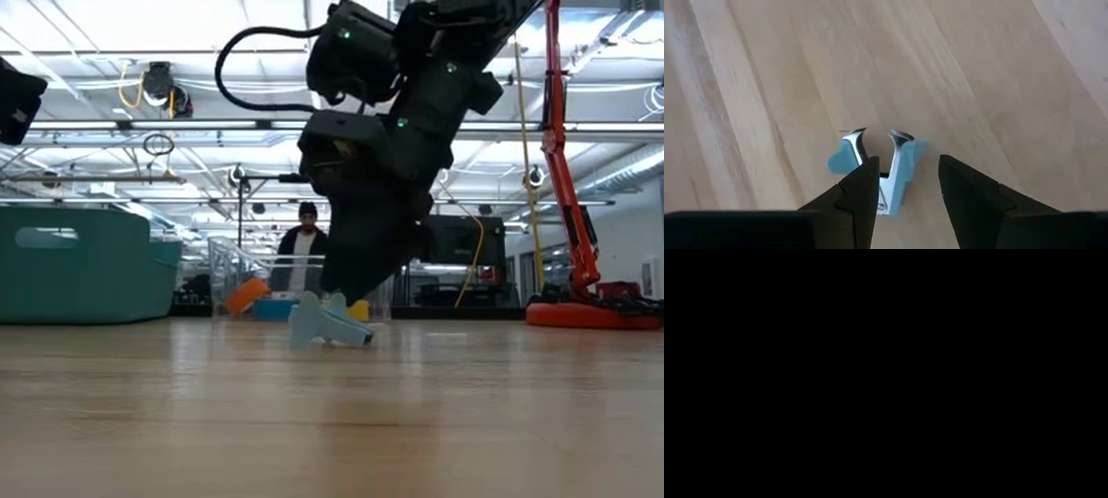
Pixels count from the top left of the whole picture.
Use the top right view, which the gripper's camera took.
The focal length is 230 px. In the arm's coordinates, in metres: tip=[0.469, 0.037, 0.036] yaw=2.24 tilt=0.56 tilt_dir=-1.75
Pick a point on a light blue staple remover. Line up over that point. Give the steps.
Light blue staple remover: pixel (896, 181)
Going straight down, the gripper lands at: (914, 162)
Error right in the image ≈ -0.011 m
Error up in the image ≈ -0.011 m
Image right, in the arm's axes = (cos(yaw), sin(yaw)) = (cos(2.24), sin(2.24)) = (-0.620, 0.784)
Image up, in the arm's axes = (-sin(yaw), cos(yaw)) = (-0.784, -0.620)
Move = error right × image right + error up × image up = -0.011 × (-0.620, 0.784) + (-0.011) × (-0.784, -0.620) = (0.015, -0.002) m
Target = tip + move = (0.469, 0.037) + (0.015, -0.002) = (0.484, 0.035) m
Length of the move = √(0.015² + (-0.002)²) = 0.015 m
Lined up already (within 0.02 m)? 0.015 < 0.02, so yes
